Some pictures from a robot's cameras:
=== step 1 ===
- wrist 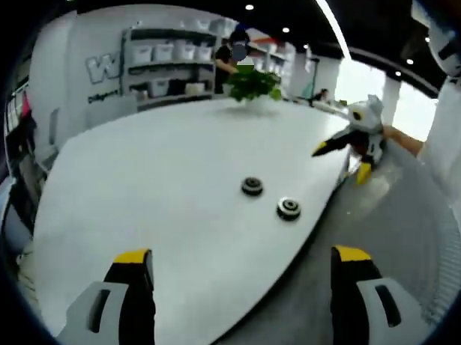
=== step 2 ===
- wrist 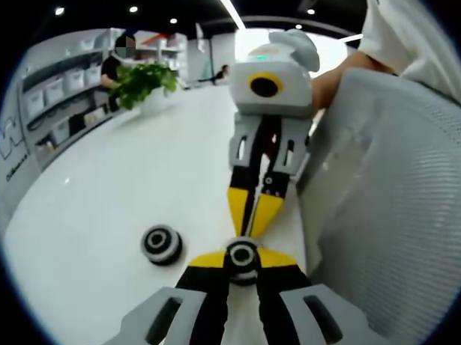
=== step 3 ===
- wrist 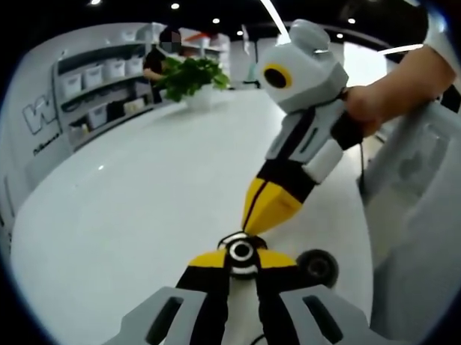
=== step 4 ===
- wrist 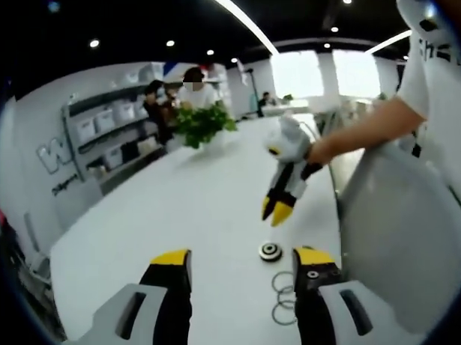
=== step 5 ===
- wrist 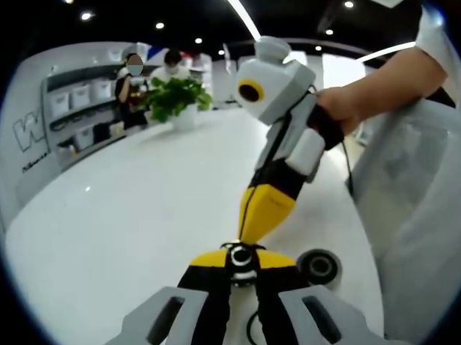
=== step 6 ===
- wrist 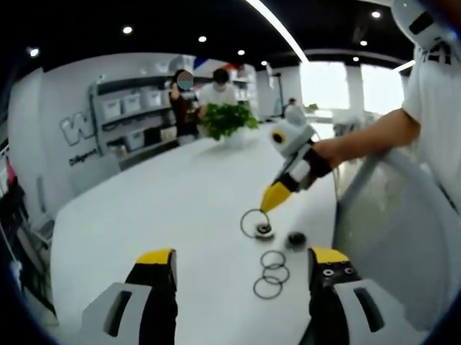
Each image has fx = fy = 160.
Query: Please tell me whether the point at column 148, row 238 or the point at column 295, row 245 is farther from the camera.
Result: The point at column 148, row 238.
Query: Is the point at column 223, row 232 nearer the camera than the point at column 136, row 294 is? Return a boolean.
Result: False
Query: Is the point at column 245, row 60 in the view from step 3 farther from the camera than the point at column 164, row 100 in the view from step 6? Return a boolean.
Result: True
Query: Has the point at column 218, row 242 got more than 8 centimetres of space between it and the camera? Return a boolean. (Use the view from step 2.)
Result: True
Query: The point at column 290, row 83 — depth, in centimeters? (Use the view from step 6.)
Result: 434.7 centimetres.
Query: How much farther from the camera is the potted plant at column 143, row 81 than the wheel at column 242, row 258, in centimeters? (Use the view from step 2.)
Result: 43.2 centimetres.
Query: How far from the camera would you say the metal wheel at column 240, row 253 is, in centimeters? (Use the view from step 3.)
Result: 12.2 centimetres.
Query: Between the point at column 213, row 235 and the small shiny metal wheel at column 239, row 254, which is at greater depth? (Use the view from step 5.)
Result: The point at column 213, row 235.
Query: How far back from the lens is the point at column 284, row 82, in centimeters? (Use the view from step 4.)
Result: 421.0 centimetres.
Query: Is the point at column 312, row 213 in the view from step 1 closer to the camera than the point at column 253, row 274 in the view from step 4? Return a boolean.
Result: False
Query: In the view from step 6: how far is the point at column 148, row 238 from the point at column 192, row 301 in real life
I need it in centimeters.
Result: 20.7 centimetres.
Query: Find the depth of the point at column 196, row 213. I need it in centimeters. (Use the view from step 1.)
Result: 31.2 centimetres.
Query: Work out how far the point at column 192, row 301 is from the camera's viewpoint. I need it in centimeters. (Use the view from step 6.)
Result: 18.3 centimetres.
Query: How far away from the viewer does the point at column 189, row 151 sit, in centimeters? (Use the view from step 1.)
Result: 58.6 centimetres.
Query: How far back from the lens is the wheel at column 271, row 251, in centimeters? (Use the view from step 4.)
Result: 25.2 centimetres.
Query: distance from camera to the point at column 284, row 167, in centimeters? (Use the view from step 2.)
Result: 13.6 centimetres.
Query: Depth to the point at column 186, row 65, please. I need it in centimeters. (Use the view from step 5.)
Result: 281.3 centimetres.
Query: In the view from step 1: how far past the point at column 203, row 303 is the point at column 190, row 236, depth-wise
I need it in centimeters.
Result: 10.4 centimetres.
